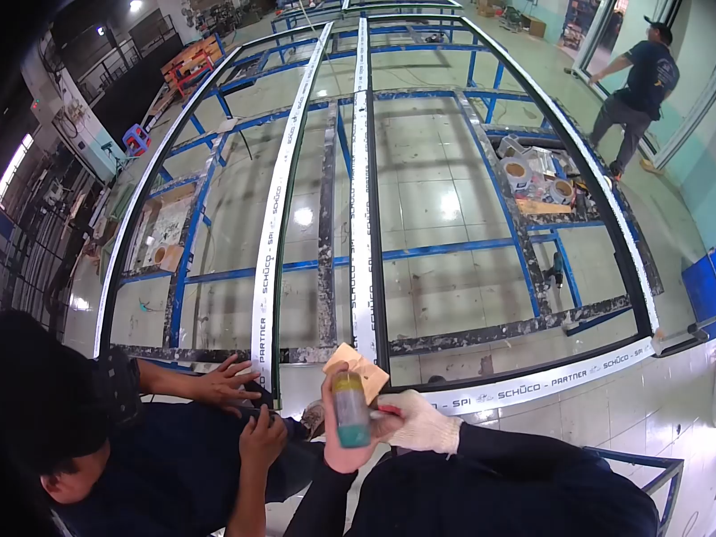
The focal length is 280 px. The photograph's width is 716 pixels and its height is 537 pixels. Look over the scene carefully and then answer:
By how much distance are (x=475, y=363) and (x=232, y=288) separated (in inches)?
62.35

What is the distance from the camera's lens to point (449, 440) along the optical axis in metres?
0.32

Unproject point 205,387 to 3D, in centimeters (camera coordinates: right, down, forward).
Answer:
(-38.1, 28.4, 55.5)

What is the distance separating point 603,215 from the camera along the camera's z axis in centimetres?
71.5

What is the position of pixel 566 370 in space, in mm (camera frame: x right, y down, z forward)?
(518, 265, 513)

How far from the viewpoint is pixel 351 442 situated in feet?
0.85

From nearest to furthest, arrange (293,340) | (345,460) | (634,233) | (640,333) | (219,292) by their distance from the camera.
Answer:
(345,460), (640,333), (634,233), (293,340), (219,292)

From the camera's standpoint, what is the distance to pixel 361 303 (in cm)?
67.3

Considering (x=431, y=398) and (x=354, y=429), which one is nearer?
(x=354, y=429)

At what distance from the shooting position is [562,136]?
867mm

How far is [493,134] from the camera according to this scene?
962 mm

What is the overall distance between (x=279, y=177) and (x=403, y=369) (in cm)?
111.4

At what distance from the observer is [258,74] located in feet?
5.29

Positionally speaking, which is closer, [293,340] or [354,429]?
[354,429]

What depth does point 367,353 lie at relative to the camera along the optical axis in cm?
61.7

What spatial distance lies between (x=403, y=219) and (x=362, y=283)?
117.7cm

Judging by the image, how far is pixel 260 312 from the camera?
27.90 inches

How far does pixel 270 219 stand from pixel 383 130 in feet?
5.86

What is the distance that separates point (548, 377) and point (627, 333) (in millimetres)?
1617

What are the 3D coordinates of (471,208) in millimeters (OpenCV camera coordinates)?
(762, -411, 1727)

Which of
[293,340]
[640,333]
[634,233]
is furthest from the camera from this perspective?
[293,340]

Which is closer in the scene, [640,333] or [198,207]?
[640,333]

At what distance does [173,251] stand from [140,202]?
1.907ft
